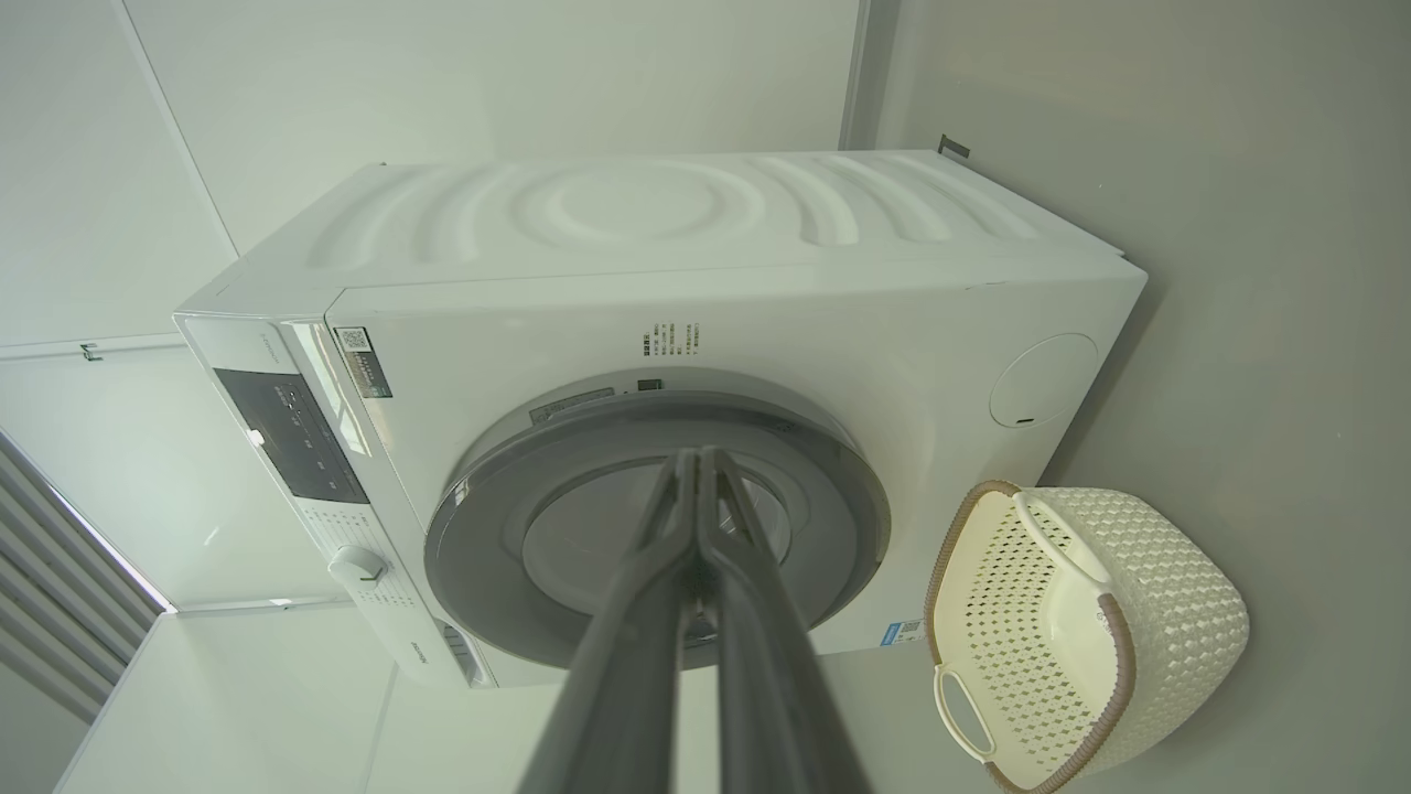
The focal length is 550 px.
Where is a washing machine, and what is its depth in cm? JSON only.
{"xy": [507, 326], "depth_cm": 39.9}
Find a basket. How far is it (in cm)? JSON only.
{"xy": [1085, 558], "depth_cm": 41.5}
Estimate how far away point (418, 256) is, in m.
0.450
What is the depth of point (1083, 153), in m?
0.539
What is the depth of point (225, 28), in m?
0.745
